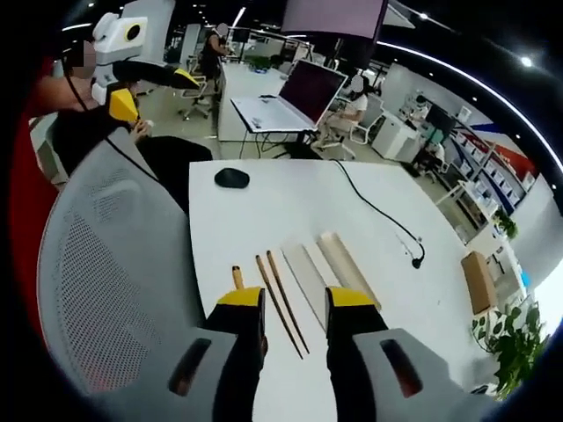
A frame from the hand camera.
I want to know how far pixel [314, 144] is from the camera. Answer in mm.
Maybe 2475 millimeters.
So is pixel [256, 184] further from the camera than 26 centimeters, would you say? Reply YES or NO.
YES
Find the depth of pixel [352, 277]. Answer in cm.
I'd estimate 40.3 centimeters.
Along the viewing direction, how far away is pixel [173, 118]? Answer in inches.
89.7 inches.
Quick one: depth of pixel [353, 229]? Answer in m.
That's 0.529 meters.
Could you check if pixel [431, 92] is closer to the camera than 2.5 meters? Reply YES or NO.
NO
